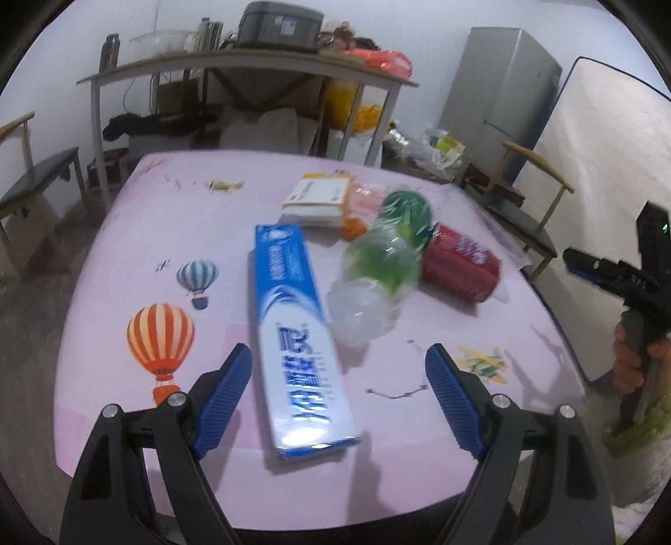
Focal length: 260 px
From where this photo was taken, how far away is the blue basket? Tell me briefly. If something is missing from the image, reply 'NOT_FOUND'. NOT_FOUND
Find a toothpaste box and give the pixel. If something is missing from the image, reply 'NOT_FOUND'. (295,336)
